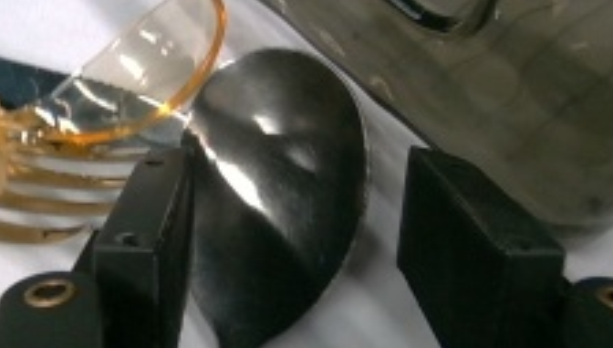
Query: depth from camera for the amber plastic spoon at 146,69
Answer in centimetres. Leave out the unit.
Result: 10.5
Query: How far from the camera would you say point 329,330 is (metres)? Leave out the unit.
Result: 0.105
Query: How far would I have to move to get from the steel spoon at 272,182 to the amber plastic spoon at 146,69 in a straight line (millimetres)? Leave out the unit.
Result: 33
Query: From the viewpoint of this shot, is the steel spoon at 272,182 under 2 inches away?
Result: Nope.
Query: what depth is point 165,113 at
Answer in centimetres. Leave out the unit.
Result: 10.1
